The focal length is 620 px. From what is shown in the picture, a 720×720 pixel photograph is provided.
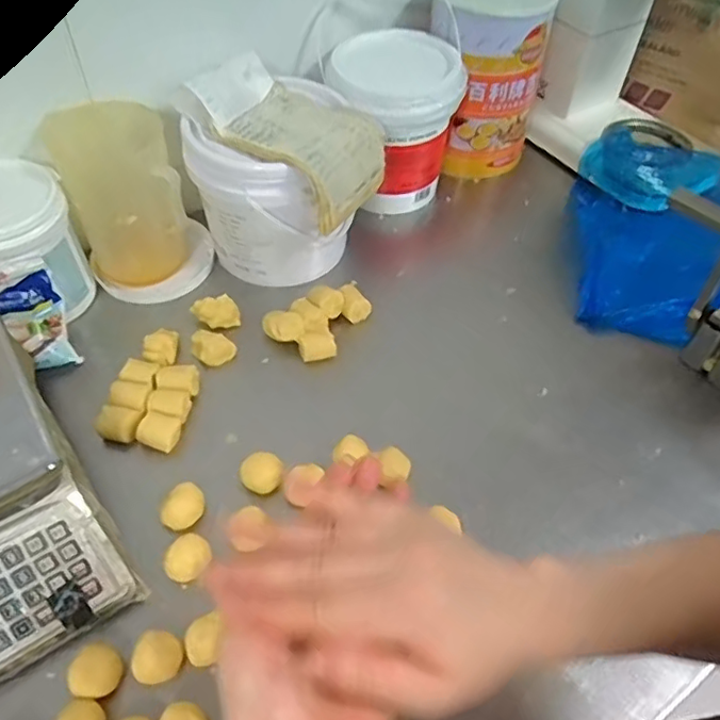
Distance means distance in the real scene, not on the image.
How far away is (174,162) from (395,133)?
0.287 metres

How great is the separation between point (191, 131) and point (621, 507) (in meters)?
0.643

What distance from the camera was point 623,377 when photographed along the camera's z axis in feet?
2.581

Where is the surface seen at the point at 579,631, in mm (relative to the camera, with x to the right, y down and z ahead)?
(111, 136, 310)

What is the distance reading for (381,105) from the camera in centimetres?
78.2

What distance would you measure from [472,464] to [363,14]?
2.059ft

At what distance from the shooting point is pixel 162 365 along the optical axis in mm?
739

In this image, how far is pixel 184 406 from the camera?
0.703 meters

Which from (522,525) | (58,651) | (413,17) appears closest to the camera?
(58,651)

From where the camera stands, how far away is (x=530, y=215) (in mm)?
941

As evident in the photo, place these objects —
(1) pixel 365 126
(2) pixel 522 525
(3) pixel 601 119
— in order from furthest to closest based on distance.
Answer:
(3) pixel 601 119 > (1) pixel 365 126 > (2) pixel 522 525

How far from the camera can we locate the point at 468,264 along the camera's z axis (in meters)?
0.884

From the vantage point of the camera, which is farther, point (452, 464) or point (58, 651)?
point (452, 464)

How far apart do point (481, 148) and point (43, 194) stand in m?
0.626

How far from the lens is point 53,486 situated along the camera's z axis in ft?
1.789

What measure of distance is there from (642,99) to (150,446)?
101.5 centimetres

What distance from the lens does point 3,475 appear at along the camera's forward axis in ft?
1.723

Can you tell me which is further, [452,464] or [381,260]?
[381,260]

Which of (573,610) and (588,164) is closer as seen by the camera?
(573,610)

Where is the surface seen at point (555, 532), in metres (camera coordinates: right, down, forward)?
(0.203, 0.178, 0.641)

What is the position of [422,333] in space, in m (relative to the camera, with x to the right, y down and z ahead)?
(0.081, -0.034, 0.800)

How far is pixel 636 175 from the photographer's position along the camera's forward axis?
0.958m

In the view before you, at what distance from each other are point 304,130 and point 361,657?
23.68 inches
